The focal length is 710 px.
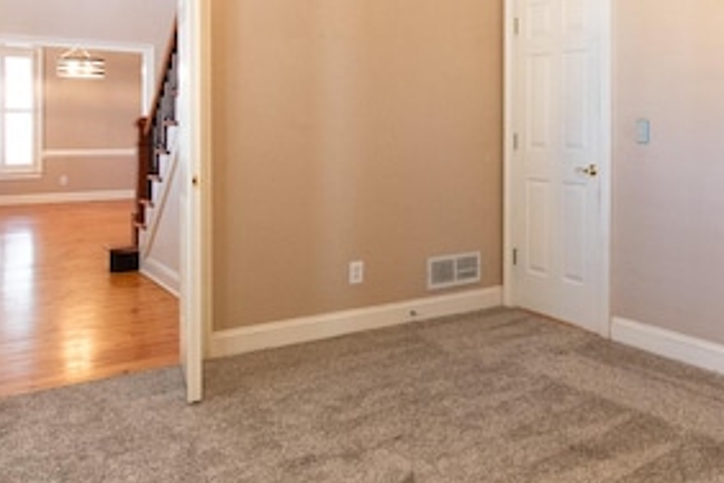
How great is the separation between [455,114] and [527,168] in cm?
59

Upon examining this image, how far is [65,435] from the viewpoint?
3248 millimetres

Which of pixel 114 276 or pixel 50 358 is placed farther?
pixel 114 276

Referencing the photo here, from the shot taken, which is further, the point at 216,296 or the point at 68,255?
the point at 68,255

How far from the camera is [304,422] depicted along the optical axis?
3168 millimetres

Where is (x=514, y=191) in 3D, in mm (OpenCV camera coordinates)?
(1023, -333, 4614)

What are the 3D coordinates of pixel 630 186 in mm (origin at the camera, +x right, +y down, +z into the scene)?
(1487, -297, 3721)

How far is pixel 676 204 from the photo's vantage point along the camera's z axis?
3.45m

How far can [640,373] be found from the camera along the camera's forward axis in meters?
3.39

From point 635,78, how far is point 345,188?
1.79 meters

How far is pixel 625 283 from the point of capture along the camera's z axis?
12.5 feet

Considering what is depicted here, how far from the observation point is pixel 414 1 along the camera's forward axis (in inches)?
169

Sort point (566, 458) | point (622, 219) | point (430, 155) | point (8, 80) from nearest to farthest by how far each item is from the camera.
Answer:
1. point (566, 458)
2. point (622, 219)
3. point (430, 155)
4. point (8, 80)

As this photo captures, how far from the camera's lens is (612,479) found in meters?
2.45

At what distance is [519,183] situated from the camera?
457 cm

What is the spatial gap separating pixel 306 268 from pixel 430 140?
1.08 metres

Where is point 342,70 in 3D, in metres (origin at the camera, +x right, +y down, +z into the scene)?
(-0.09, -1.01, 4.17)

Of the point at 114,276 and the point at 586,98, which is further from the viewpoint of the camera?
the point at 114,276

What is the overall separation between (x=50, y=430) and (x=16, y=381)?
0.74 metres

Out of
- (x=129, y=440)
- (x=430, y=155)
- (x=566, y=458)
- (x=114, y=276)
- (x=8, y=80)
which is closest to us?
(x=566, y=458)

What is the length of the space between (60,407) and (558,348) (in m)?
2.34

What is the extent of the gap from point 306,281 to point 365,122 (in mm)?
974

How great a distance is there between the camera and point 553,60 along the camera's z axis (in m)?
4.18
